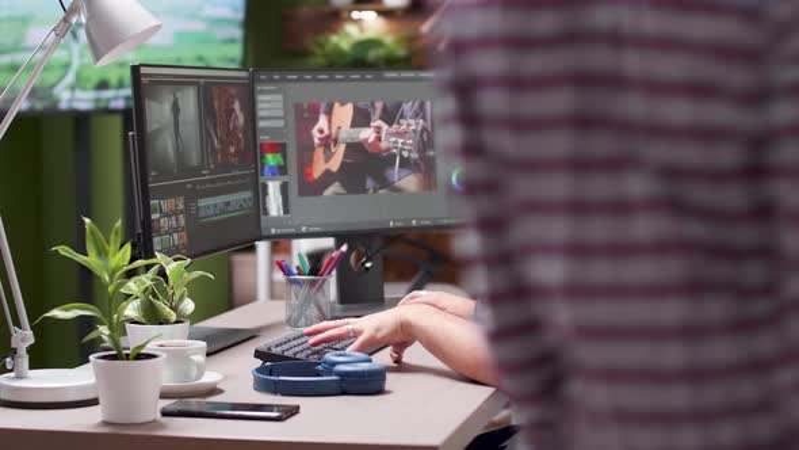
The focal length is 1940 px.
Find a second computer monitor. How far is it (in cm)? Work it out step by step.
Pixel: (351, 152)
Edges: (256, 128), (457, 182)
Size in the image = √((457 − 256)² + (182 − 128)²) = 208 px
True size ≈ 37.2 cm
Distance from the camera = focal length × true size / size in the image = 1940 × 37.2 / 208 = 347.0 cm
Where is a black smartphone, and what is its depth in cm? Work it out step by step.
Pixel: (229, 410)
Edges: (161, 408), (298, 411)
Size in the image = √((298 − 161)² + (411 − 408)²) = 137 px
True size ≈ 17.9 cm
Distance from the camera = focal length × true size / size in the image = 1940 × 17.9 / 137 = 253.5 cm
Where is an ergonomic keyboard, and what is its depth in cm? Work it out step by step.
Pixel: (299, 349)
Edges: (255, 350), (381, 347)
Size in the image = √((381 − 255)² + (350 − 347)²) = 126 px
True size ≈ 18.5 cm
Distance from the camera = focal length × true size / size in the image = 1940 × 18.5 / 126 = 284.8 cm
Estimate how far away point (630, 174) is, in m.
1.657
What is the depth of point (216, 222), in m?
3.146
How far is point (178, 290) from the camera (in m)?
2.752
